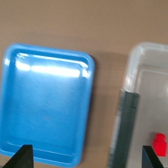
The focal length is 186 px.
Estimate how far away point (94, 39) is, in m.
0.540
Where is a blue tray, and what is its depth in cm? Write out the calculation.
Location: (42, 104)
Edge pixels: (35, 160), (51, 48)
Size in pixels = √((51 − 35)² + (160 − 48)²) = 113 px
Actual size ≈ 33.0 cm
Distance from the camera = focal length × actual size / size in pixels = 186 × 33.0 / 113 = 54.3 cm
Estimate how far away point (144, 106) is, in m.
0.531
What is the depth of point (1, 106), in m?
0.539
